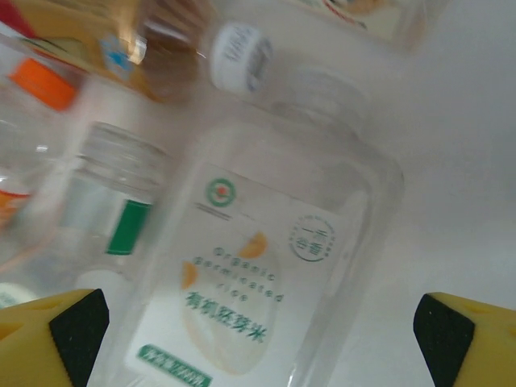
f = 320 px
Operator: how much left or right till im lined up with the orange cap at (39, 81)
Report lengths in millimetres.
Robot: left 124 millimetres
Operator: Along the approach direction, how far is the orange cap at (39, 81) past the fingertips? Report lengths in millimetres.
Robot: roughly 115 millimetres
Operator: Does the robot need to move its hand up or down, as its camera sees things, to point at the orange cap at (39, 81)?
Robot: up
